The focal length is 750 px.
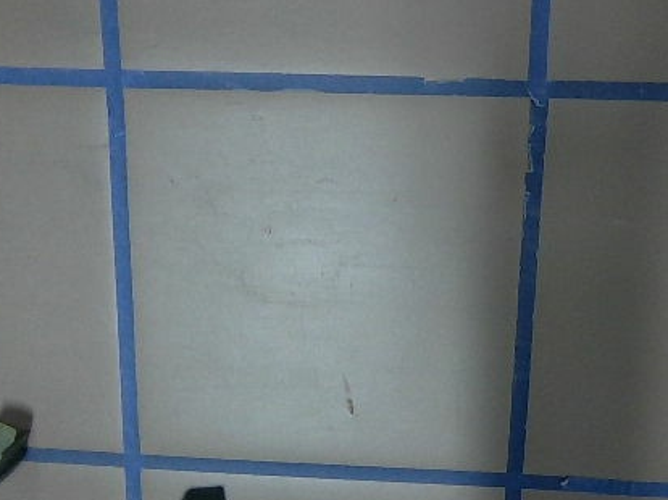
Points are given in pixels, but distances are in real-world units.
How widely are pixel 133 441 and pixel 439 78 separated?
0.30 m

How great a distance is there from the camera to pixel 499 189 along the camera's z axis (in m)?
0.42

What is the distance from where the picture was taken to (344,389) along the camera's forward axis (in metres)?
0.46

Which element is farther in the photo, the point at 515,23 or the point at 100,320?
the point at 100,320

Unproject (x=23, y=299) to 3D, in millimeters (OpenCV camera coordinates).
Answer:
(-190, 30, 476)

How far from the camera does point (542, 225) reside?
0.42 meters

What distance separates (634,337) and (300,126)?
9.09 inches

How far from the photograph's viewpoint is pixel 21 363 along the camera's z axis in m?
0.49

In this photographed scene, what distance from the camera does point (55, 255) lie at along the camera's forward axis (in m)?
0.47

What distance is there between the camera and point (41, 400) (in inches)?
19.35

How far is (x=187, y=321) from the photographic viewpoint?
1.528ft

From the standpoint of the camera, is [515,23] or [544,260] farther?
[544,260]

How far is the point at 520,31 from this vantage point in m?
0.40

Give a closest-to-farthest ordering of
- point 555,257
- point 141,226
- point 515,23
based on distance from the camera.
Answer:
point 515,23, point 555,257, point 141,226

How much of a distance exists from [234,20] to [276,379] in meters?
0.21

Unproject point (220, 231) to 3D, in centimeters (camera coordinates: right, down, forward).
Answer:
(-6.7, -1.1, 44.9)

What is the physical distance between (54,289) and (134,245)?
59 millimetres

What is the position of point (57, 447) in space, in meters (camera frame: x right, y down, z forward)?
(-0.176, 0.126, 0.498)

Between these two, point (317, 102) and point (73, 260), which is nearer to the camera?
point (317, 102)

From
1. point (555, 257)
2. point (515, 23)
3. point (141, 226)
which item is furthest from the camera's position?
point (141, 226)

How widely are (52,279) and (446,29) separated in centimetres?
27.8

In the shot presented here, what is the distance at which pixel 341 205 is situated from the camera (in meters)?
0.44

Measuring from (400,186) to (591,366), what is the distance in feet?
0.52
